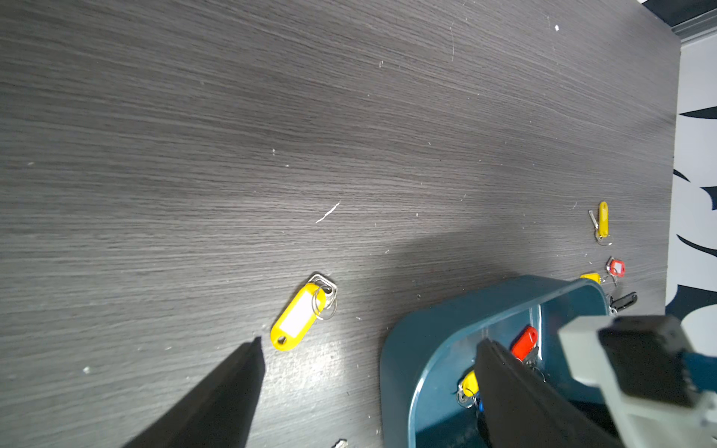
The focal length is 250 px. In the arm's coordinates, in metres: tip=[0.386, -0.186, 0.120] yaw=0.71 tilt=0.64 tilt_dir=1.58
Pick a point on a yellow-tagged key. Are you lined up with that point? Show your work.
Yellow-tagged key: at (299, 316)
Going straight down, the gripper lands at: (305, 291)
Offset right in the image ≈ -0.005 m
Offset up in the image ≈ -0.017 m
Image right, in the arm's axes = (cos(yaw), sin(yaw)) = (cos(0.71), sin(0.71)) = (0.758, 0.652)
Image up, in the arm's axes = (-sin(yaw), cos(yaw)) = (-0.652, 0.758)
Move = offset right × image right + offset up × image up = -0.005 × (0.758, 0.652) + (-0.017) × (-0.652, 0.758) = (0.007, -0.016) m
Target = tip + move = (0.386, -0.186) + (0.007, -0.016) = (0.393, -0.202) m
Length of the move = √(0.007² + (-0.016)²) = 0.017 m
Lined up (within 0.02 m)? 0.017 < 0.02, so yes
